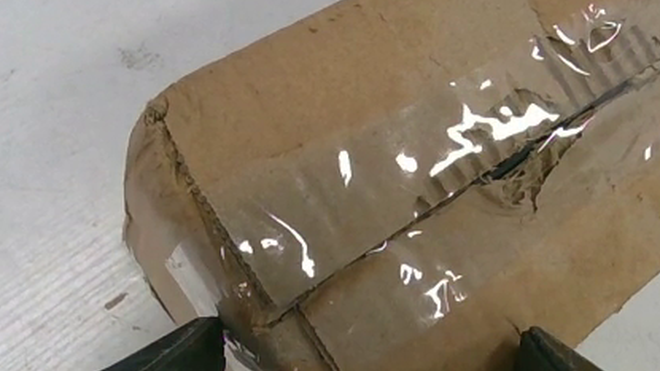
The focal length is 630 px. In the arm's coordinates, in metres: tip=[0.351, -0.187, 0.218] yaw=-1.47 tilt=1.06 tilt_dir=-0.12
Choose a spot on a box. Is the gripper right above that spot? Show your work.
Box: at (463, 156)
Going straight down, the gripper lands at: (367, 338)
Gap right in the image ~ 0.016 m
Gap up in the image ~ 0.042 m
Image right, in the arm's axes = (cos(yaw), sin(yaw)) = (cos(-1.47), sin(-1.47)) = (0.101, -0.995)
Image up, in the arm's axes = (-sin(yaw), cos(yaw)) = (0.995, 0.101)
Move = gap right * image right + gap up * image up = 0.016 * (0.101, -0.995) + 0.042 * (0.995, 0.101) = (0.043, -0.012) m
Goal = tip + move = (0.351, -0.187) + (0.043, -0.012) = (0.394, -0.199) m
Length of the move = sqrt(0.043**2 + (-0.012)**2) = 0.045 m
Lined up (within 0.02 m)? 0.045 >= 0.02, so no
